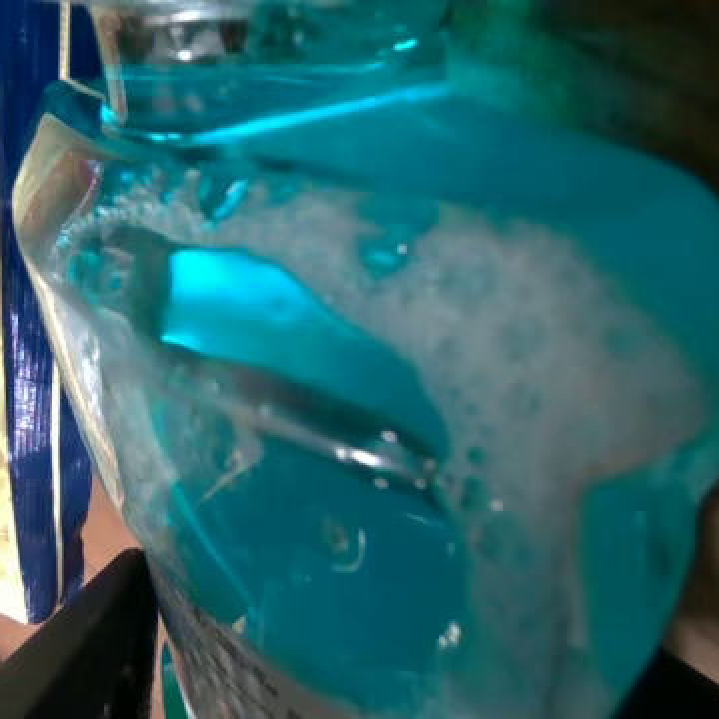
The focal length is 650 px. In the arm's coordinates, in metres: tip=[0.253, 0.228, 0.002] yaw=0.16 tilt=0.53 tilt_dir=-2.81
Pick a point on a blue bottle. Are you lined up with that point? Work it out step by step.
Blue bottle: at (416, 318)
Spot straight below the gripper: (344, 539)
Gap right in the image ≈ 0.014 m
Gap up in the image ≈ 0.051 m
Image right, in the arm's axes = (cos(yaw), sin(yaw)) = (cos(0.16), sin(0.16)) = (0.987, 0.159)
Image up, in the arm's axes = (-sin(yaw), cos(yaw)) = (-0.159, 0.987)
Move = gap right * image right + gap up * image up = 0.014 * (0.987, 0.159) + 0.051 * (-0.159, 0.987) = (0.006, 0.053) m
New position = tip + move = (0.253, 0.228) + (0.006, 0.053) = (0.259, 0.281) m
Distance to move = sqrt(0.006^2 + 0.053^2) = 0.053 m
Lined up (within 0.02 m)? 0.053 >= 0.02, so no
